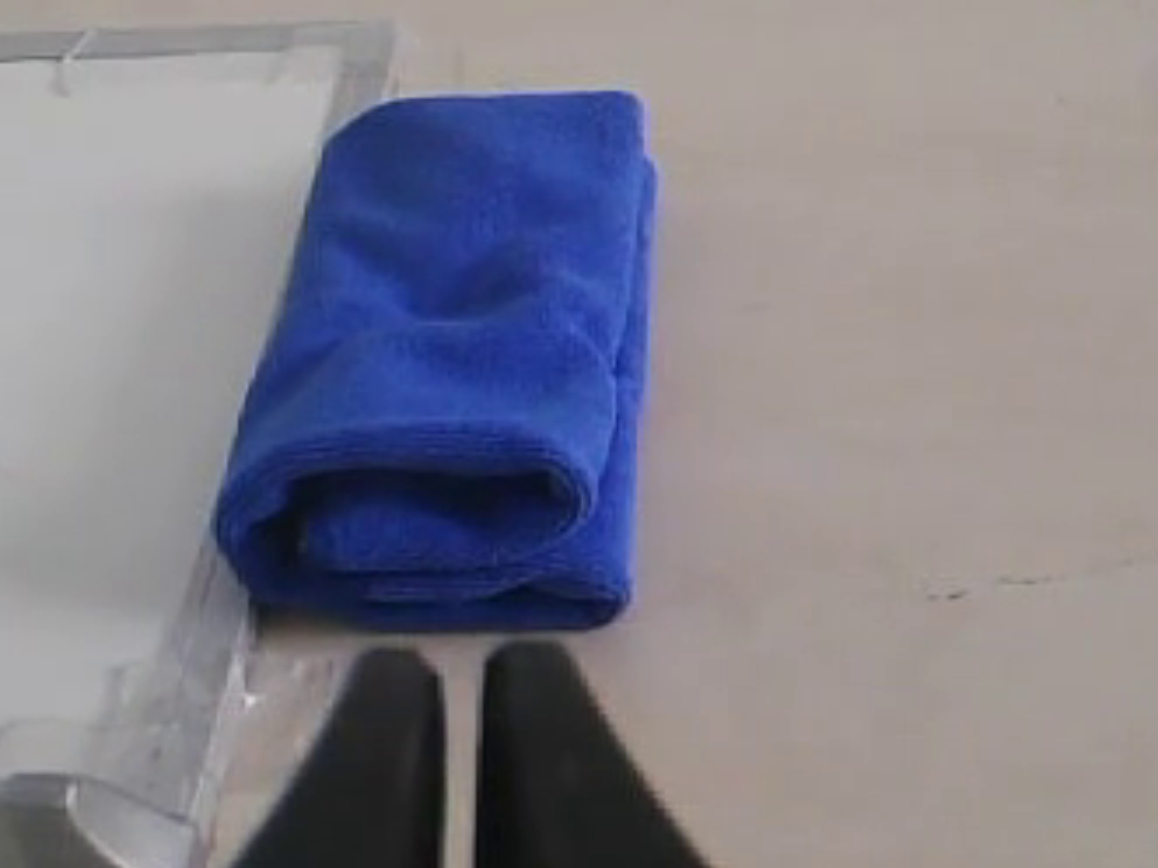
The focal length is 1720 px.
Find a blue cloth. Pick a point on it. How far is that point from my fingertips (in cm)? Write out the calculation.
Where the fingertips would meet: pixel (462, 767), depth ≈ 12.0 cm
Blue cloth: pixel (432, 467), depth ≈ 32.9 cm
Ahead = object depth - fingertip depth = 32.9 - 12.0 = 20.9 cm
Right of the fingertips ≈ -0.7 cm
Down from the fingertips ≈ -0.2 cm
Total distance = √(ahead² + right² + down²) = √(20.9² + (-0.7)² + (-0.2)²) = 20.9 cm
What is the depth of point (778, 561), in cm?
34.9
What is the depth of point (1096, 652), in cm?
32.3
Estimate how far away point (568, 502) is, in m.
0.33
